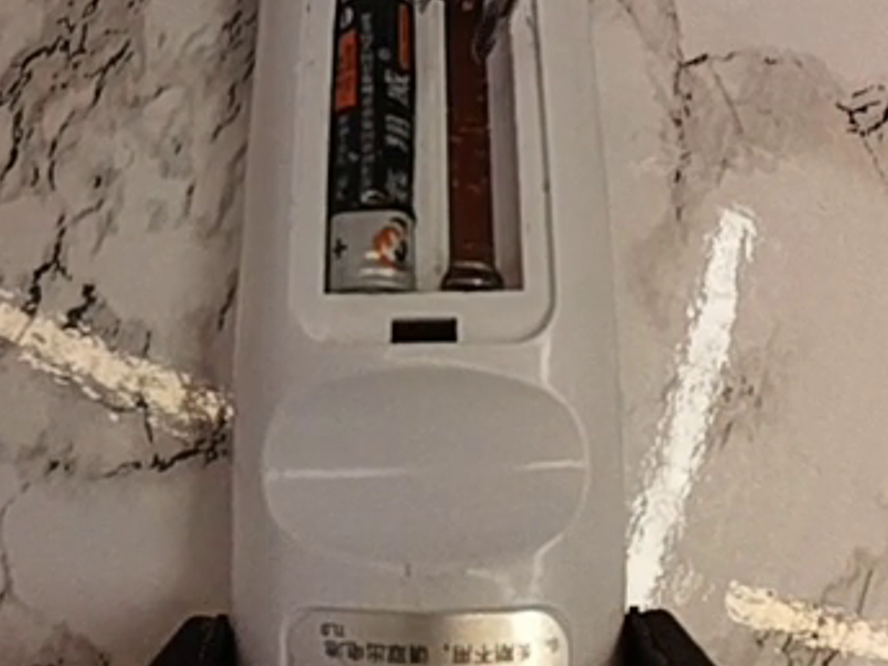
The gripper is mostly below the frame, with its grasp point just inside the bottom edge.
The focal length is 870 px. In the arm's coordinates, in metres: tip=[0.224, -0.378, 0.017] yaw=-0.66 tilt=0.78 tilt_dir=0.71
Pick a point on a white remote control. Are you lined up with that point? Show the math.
White remote control: at (416, 499)
Going straight down, the gripper lands at: (427, 659)
Error right in the image ≈ -0.004 m
Error up in the image ≈ 0.020 m
Image right, in the arm's axes = (cos(yaw), sin(yaw)) = (cos(-0.66), sin(-0.66)) = (0.790, -0.613)
Image up, in the arm's axes = (-sin(yaw), cos(yaw)) = (0.613, 0.790)
Move = error right · image right + error up · image up = -0.004 · (0.790, -0.613) + 0.020 · (0.613, 0.790) = (0.009, 0.018) m
Target = tip + move = (0.224, -0.378) + (0.009, 0.018) = (0.233, -0.360) m
Distance to move = √(0.009² + 0.018²) = 0.02012 m
Lined up (within 0.02 m)? 0.02012 ≥ 0.02, so no
